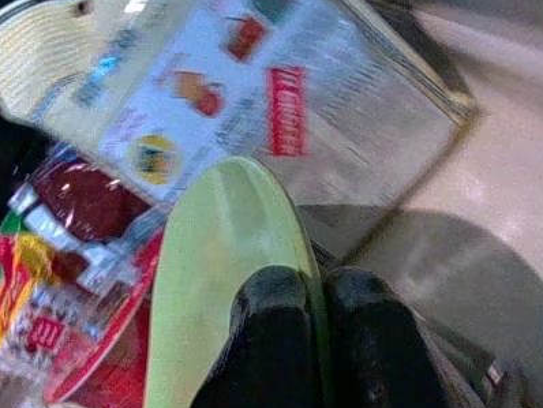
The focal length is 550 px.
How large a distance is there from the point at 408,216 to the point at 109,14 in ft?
0.579

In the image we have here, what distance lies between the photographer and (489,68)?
0.258m

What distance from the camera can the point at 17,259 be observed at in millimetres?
432

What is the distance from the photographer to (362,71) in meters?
0.262

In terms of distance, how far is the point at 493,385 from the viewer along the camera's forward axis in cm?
17.5

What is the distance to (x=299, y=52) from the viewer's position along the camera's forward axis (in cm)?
25.5

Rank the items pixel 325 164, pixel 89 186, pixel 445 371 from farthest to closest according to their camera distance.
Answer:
pixel 89 186
pixel 325 164
pixel 445 371

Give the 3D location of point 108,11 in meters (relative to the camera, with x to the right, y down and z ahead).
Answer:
(-0.075, -0.089, 0.261)

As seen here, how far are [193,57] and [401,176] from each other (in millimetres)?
119

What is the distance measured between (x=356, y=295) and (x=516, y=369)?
122 mm

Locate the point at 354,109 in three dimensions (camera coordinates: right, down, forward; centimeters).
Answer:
(4.0, -4.5, 26.9)

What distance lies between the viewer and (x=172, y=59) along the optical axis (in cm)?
25.2

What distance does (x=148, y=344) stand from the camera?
0.297m

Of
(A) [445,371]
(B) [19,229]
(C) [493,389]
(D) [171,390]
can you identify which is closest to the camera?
(A) [445,371]

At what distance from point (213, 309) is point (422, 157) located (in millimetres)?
138

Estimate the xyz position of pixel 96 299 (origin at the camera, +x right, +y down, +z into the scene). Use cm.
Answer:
(-13.5, 7.4, 42.0)

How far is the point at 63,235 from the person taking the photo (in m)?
0.388

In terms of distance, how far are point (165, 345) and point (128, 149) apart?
0.096 meters

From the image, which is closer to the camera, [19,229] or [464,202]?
[464,202]

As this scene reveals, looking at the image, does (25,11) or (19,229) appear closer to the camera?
(25,11)

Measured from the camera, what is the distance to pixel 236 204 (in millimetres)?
190

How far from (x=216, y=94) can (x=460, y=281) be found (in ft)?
0.450

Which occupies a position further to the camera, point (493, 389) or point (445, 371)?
point (493, 389)
